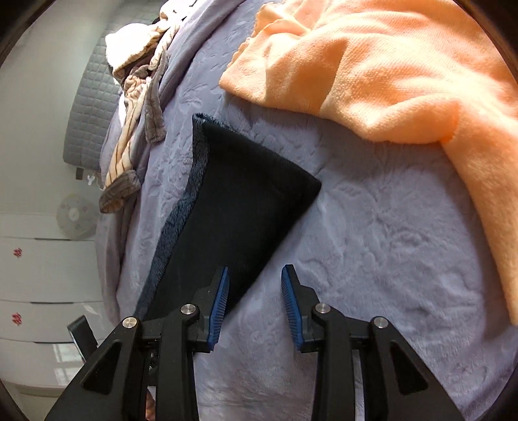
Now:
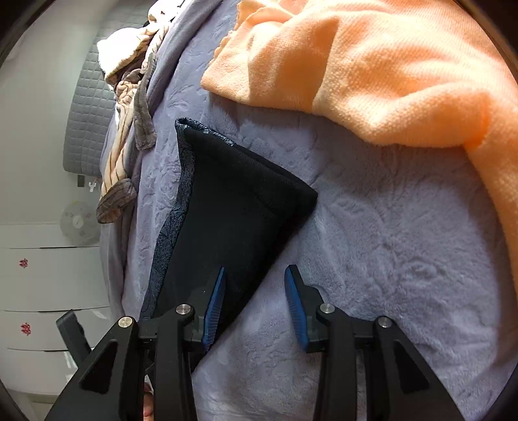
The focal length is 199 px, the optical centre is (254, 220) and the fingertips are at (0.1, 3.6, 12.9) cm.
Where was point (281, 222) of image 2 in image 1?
[288, 206]
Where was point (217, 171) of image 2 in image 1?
[231, 163]
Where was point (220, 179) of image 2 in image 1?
[234, 171]
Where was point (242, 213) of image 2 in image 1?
[254, 200]
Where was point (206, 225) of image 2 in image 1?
[218, 212]
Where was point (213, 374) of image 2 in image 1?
[212, 359]
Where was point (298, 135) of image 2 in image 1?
[305, 134]
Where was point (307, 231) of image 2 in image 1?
[310, 212]
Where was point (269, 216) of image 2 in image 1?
[278, 200]
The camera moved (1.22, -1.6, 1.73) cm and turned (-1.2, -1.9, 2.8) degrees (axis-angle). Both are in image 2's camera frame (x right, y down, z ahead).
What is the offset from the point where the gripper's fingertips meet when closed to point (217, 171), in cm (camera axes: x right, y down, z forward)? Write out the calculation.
Match in image 1: (231, 163)
Lens distortion: small
With the camera's turn undone = (231, 163) rotated by (1.2, 1.9, -2.8) degrees = (235, 160)
Parallax in x = 235 - 217 = 18 px
Pixels from centre = 235 - 254 = -19 px
Depth = (focal length × move right - pixels from centre × move ahead) / parallax = (199 × 1.22 - (-19) × 1.73) / 18 = (242.78 - (-32.87)) / 18 = 275.65 / 18 = 15.3 cm
Right of the camera ≈ -3.0 cm
Down from the camera ≈ -3.9 cm
Offset = (right, down, depth) - fingertips = (-3.0, -3.9, 15.3) - (0.1, 3.6, 12.9) = (-3.1, -7.5, 2.4) cm
Between the fingers? no
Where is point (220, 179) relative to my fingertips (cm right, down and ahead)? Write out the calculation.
Match in image 1: (234, 171)
Lens distortion: small
With the camera's turn undone = (234, 171) rotated by (1.2, 1.9, -2.8) degrees = (238, 168)
Parallax in x = 238 - 220 = 18 px
Pixels from centre = 238 - 254 = -16 px
Depth = (focal length × move right - pixels from centre × move ahead) / parallax = (199 × 1.22 - (-16) × 1.73) / 18 = (242.78 - (-27.68)) / 18 = 270.46 / 18 = 15.0 cm
Right of the camera = (x - centre x) × depth / focal length = (220 - 254) × 15.0 / 199 = -2.6 cm
Down from the camera = (y - centre y) × depth / focal length = (179 - 220) × 15.0 / 199 = -3.1 cm
Offset = (right, down, depth) - fingertips = (-2.6, -3.1, 15.0) - (0.1, 3.6, 12.9) = (-2.7, -6.7, 2.1) cm
Between the fingers? no
